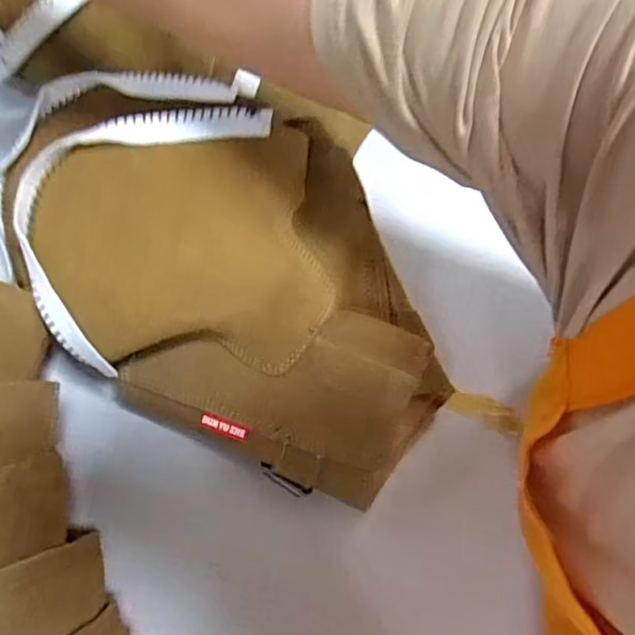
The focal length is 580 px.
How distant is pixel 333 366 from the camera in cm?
32.5

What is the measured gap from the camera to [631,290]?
223 millimetres

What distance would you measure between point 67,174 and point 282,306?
0.511ft

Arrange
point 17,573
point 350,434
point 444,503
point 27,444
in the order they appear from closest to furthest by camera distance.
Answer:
point 17,573 < point 27,444 < point 350,434 < point 444,503

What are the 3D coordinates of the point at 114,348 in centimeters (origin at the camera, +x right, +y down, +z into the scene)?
(-11.4, 1.6, 30.8)

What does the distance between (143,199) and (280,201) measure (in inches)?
3.19

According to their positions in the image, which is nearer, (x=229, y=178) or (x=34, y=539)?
(x=34, y=539)

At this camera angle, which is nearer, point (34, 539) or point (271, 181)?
point (34, 539)

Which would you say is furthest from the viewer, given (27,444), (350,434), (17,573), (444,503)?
(444,503)

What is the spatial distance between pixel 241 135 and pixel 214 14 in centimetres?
8.2

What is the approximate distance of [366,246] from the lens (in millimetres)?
354

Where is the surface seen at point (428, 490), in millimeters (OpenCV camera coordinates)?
(62, 102, 371)

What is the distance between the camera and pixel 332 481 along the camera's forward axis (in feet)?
1.07

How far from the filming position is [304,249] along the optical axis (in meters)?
0.33

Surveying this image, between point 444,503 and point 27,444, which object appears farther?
point 444,503

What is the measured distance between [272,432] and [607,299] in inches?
6.72

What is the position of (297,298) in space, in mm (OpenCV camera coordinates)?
(-14, -12, 323)

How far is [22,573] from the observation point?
0.23 meters

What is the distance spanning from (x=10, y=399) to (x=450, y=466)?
0.850 ft

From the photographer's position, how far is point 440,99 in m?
0.22

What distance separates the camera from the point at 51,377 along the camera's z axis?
366 mm

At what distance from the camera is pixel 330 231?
34.1 cm

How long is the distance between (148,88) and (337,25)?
0.19 m
